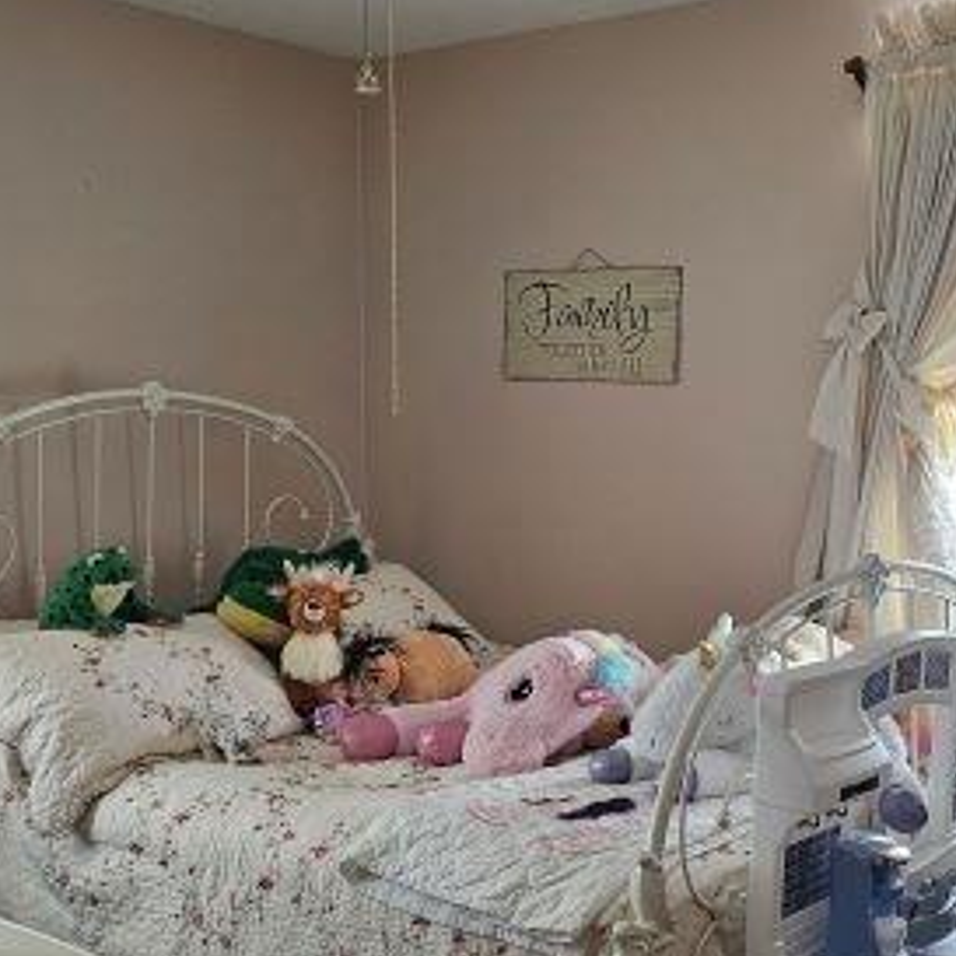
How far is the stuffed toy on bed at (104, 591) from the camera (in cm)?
333.2
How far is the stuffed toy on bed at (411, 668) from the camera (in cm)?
352.0
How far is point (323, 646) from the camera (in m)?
3.51
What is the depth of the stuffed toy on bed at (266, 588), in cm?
358.4
